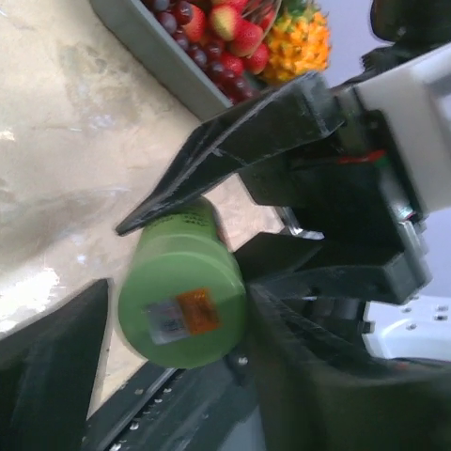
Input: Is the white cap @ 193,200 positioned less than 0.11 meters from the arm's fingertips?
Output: I don't see any white cap in this image.
